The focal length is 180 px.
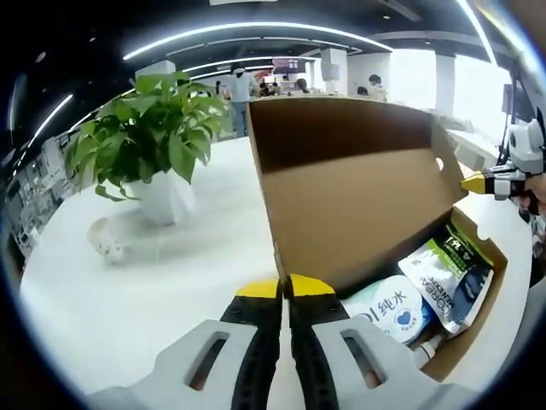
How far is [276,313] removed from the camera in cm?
7.3

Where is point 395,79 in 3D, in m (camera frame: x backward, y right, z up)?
(-3.634, 3.364, 3.455)

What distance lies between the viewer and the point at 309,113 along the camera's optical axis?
161 millimetres

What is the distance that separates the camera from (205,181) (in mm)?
499

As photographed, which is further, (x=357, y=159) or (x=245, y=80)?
(x=245, y=80)

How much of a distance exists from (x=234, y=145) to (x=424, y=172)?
71.6 centimetres

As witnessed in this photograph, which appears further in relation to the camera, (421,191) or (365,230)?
(421,191)

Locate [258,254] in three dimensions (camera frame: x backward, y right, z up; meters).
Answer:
(-0.278, -0.036, -0.090)

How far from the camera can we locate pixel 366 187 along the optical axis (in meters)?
0.183

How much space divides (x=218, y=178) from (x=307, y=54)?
692.5cm

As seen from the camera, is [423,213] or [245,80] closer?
[423,213]

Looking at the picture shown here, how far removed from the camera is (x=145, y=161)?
235mm

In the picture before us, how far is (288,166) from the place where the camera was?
0.605ft

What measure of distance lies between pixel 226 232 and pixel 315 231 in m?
0.214

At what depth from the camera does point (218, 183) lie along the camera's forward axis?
19.00 inches

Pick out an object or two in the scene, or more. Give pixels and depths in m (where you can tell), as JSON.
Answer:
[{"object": "soft packs", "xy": [448, 273]}, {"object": "box", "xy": [375, 256], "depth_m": 0.151}, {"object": "white table", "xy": [171, 282], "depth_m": 0.230}, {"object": "potted plant", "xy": [149, 137], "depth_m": 0.220}]

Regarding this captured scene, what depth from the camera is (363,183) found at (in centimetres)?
18.5

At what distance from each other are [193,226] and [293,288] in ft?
1.022
